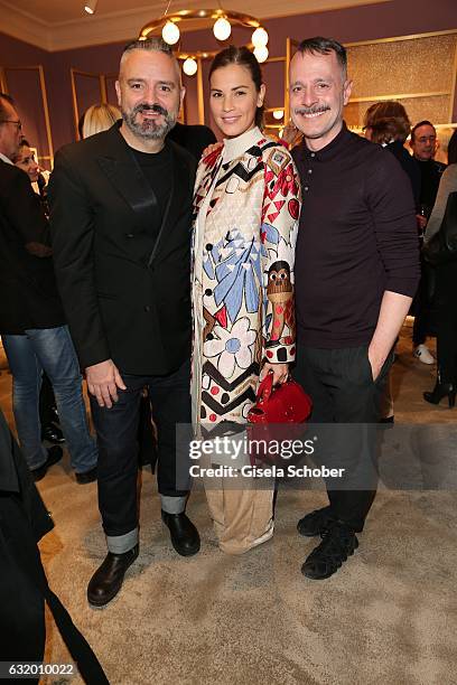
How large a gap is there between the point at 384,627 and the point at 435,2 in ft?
21.7

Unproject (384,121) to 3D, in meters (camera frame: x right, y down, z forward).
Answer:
(0.97, -1.38, 3.07)

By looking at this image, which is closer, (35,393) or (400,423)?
(35,393)

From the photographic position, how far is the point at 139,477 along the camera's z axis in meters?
2.62

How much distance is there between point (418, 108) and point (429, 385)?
4.05m

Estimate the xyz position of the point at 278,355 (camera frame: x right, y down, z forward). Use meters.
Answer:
(0.17, 0.04, 1.65)

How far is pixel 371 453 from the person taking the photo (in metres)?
1.93

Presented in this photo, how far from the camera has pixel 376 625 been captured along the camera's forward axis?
1.65m

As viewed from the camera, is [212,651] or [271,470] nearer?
[212,651]

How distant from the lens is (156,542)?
2.10 meters

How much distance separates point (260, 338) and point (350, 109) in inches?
222

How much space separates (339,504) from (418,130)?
3444mm

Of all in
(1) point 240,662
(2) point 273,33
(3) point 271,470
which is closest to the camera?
(1) point 240,662

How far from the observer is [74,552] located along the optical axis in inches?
80.7

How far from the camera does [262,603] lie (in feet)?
5.73

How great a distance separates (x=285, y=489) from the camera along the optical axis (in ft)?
8.13

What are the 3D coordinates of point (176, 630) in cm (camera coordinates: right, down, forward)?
(-17, 96, 164)

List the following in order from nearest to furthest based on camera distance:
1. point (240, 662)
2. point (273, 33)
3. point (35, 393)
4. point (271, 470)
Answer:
point (240, 662)
point (271, 470)
point (35, 393)
point (273, 33)

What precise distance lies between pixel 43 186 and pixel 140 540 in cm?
232

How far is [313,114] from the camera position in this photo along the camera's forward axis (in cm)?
161

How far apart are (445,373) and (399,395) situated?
1.27 feet

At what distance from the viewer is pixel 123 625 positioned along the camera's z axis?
167 cm

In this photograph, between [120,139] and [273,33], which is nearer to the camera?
[120,139]
